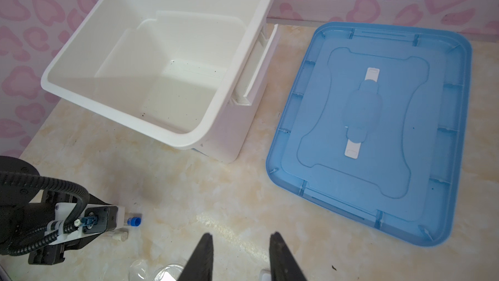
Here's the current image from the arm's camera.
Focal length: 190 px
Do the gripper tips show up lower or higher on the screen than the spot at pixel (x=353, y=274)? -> higher
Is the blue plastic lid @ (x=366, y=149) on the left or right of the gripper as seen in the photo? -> right
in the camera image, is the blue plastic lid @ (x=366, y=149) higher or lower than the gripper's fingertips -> higher
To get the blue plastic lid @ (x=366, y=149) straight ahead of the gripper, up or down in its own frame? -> down
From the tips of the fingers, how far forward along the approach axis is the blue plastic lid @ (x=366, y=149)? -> 18.9 centimetres
